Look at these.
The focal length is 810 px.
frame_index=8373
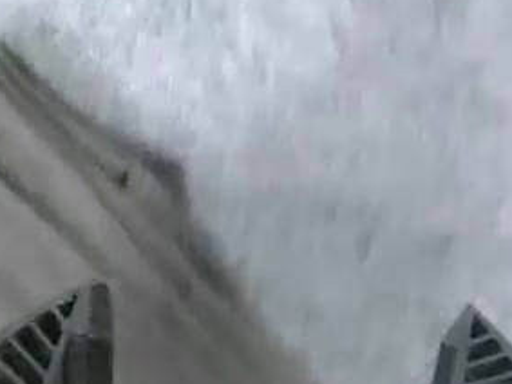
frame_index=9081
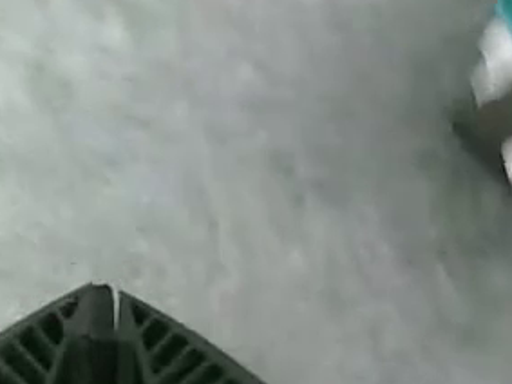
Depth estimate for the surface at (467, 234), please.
roughly 27.0 cm
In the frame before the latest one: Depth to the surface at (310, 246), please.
roughly 21.1 cm
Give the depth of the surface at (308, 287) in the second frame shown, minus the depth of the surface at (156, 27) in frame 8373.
4.8 cm
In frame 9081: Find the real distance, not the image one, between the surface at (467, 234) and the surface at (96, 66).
roughly 12.9 cm
